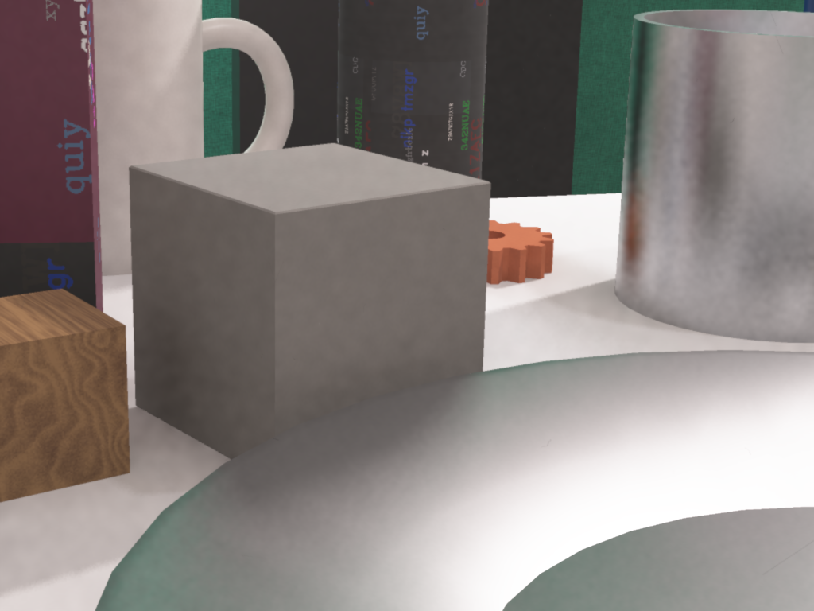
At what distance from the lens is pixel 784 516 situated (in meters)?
0.283

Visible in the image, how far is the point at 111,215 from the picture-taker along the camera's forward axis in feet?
1.481

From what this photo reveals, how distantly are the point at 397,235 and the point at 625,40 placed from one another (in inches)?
110.99

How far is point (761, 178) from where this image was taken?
396 mm

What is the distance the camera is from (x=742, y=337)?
0.409 meters

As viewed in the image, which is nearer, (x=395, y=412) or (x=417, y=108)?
(x=395, y=412)

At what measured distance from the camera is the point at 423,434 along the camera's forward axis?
0.290 m

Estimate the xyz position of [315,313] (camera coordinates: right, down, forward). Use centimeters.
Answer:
(-1.9, 0.2, 29.8)

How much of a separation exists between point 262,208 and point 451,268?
50mm

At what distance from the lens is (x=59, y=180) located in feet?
1.081

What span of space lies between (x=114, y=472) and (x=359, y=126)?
0.230 meters

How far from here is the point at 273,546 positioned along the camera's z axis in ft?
0.792

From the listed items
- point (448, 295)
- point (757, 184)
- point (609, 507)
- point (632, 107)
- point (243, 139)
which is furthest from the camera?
point (243, 139)

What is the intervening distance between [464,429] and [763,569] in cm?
6.6

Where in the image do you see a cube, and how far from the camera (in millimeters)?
[300, 286], 294 millimeters

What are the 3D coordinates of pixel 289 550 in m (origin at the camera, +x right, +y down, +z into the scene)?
(-0.020, 0.041, 0.242)

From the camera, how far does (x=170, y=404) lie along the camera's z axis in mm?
331

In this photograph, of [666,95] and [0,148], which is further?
[666,95]
